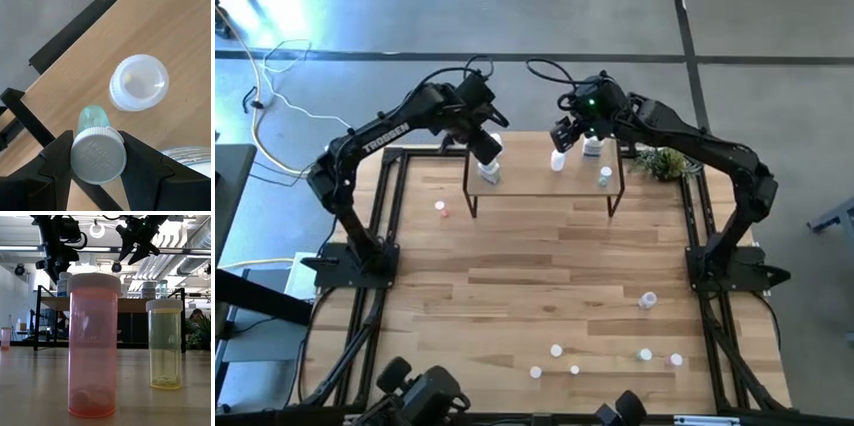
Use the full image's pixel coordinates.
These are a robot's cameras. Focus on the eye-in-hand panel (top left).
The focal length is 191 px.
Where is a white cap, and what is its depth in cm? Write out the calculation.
Pixel: (96, 153)
Endpoints: (98, 126), (98, 184)
Apparent span = 184 - 126 = 58 px
True span ≈ 2.7 cm
Distance = focal length × true span / apparent span = 191 × 2.7 / 58 = 8.9 cm
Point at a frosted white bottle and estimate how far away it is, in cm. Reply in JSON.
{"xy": [139, 83], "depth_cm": 10.8}
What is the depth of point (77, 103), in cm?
17.4
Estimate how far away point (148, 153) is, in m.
0.077
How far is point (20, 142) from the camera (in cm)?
33.5
